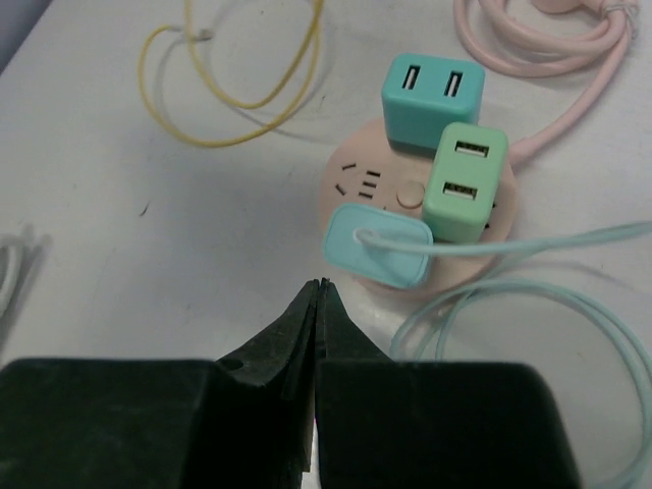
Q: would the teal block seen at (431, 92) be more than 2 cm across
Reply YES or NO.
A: YES
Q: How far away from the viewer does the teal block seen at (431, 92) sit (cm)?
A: Approximately 16.5 cm.
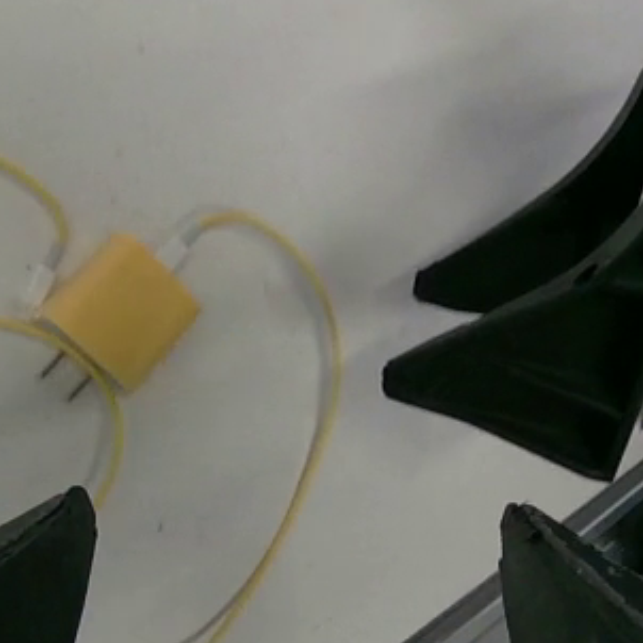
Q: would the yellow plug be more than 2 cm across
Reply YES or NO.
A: YES
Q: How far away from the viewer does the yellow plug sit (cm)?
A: Approximately 28.9 cm.
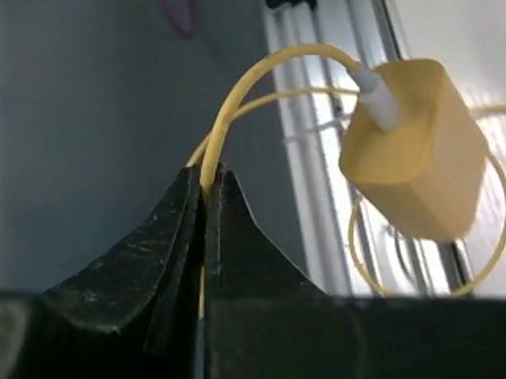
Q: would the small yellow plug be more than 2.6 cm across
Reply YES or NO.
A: YES
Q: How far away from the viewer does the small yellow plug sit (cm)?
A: Approximately 16.7 cm.
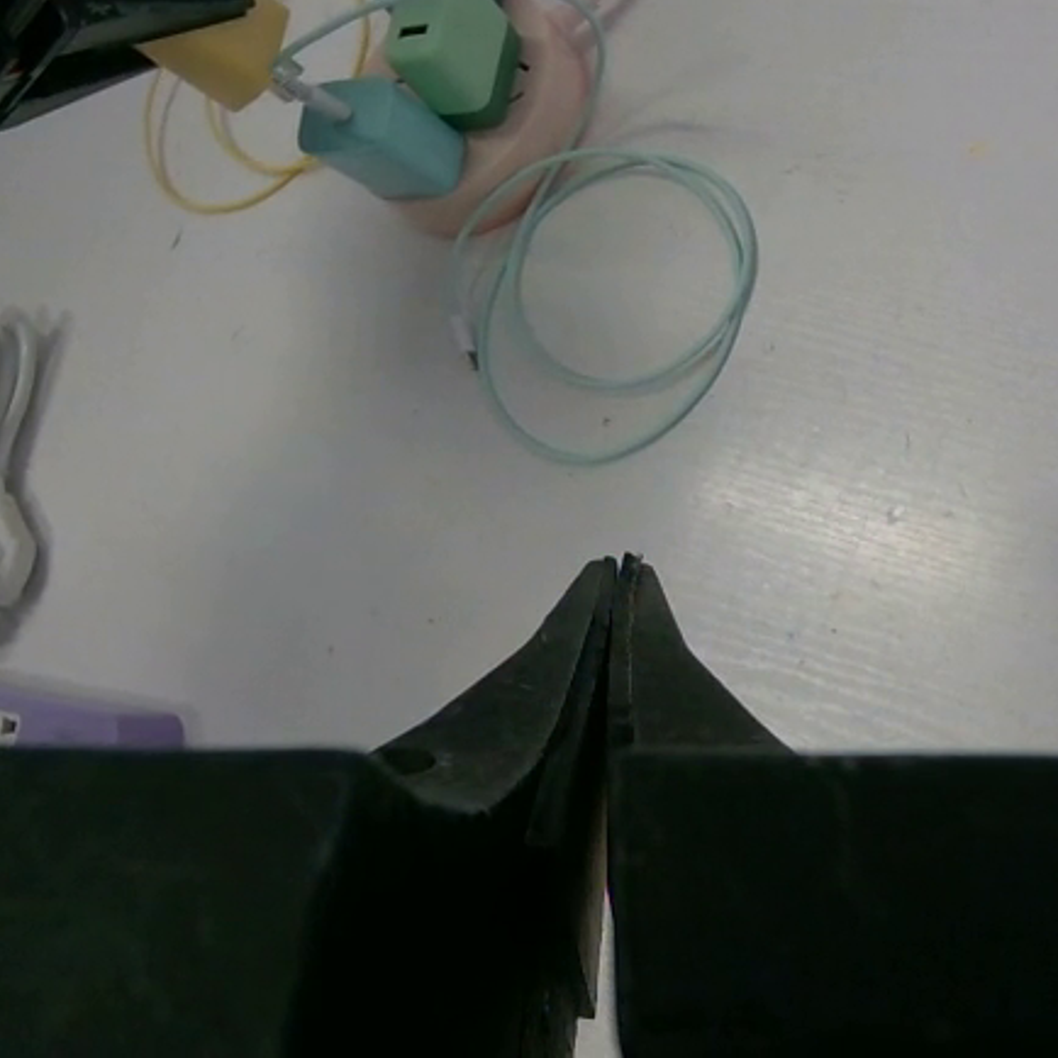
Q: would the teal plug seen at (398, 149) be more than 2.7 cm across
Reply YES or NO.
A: YES
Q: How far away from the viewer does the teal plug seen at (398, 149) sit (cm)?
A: Approximately 33.8 cm.
